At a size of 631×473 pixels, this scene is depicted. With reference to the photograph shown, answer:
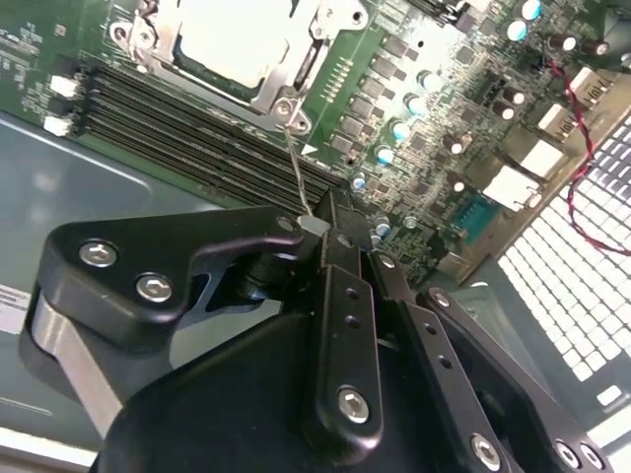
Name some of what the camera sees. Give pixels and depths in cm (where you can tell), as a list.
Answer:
- thin wire locking lever [296, 163]
- cpu cover [296, 73]: 18.4 cm

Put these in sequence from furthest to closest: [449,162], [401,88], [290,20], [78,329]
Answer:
[449,162]
[401,88]
[290,20]
[78,329]

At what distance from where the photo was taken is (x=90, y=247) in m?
0.070

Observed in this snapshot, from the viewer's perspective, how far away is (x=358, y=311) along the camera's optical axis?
3.41 inches

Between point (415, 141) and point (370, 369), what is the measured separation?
0.521 feet

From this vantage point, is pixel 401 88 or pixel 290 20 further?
pixel 401 88

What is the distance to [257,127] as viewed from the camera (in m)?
0.202

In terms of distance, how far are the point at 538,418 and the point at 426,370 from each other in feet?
0.093

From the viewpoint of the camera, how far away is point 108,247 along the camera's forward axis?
73 millimetres

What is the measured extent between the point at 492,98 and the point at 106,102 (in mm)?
189

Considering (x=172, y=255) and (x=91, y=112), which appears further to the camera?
(x=91, y=112)

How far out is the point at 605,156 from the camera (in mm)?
165

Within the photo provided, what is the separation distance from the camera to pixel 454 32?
0.589 feet

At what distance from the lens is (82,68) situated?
17.5 cm

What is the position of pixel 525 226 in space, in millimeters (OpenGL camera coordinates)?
(105, 4, -192)

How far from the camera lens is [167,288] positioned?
71mm

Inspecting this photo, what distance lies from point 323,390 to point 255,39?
0.161 metres

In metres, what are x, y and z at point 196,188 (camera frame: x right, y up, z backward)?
(-0.065, 0.026, -0.219)
